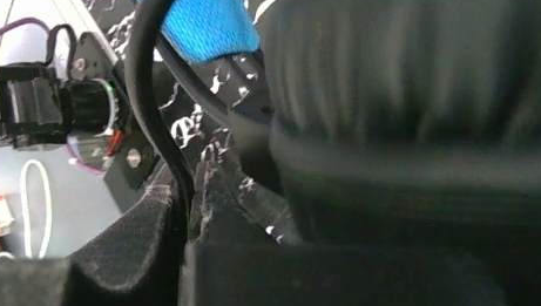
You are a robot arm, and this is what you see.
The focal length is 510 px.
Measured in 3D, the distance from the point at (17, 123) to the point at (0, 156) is 0.43m.
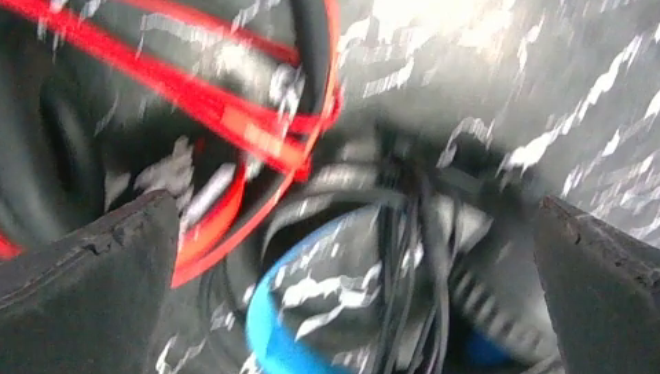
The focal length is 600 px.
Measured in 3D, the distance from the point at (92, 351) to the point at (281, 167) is 0.16m.
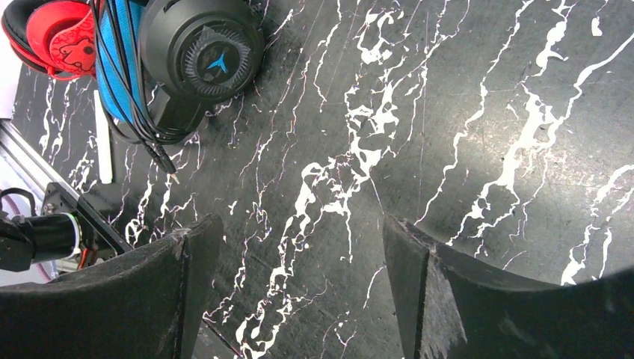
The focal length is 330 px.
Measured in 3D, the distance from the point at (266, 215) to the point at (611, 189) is 0.26m.
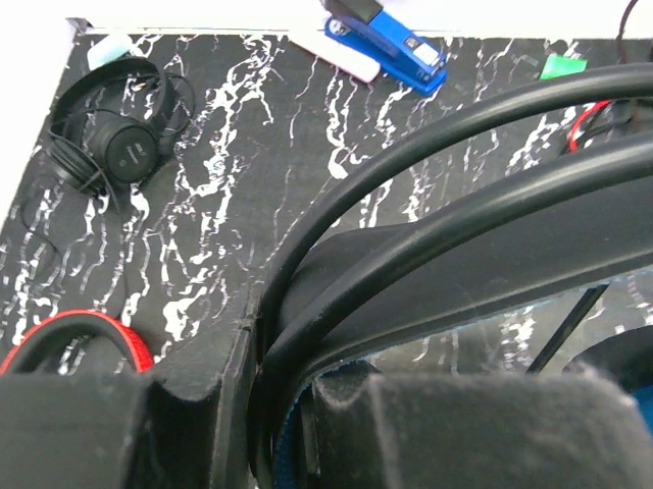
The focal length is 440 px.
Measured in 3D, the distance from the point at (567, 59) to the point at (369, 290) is 0.47m.
